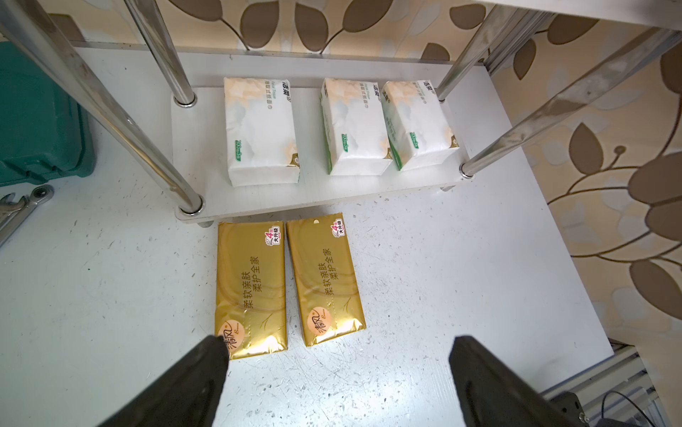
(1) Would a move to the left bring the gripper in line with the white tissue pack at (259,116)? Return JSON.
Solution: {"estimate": true}
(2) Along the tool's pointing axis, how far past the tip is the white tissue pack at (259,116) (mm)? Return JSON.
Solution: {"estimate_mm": 268}
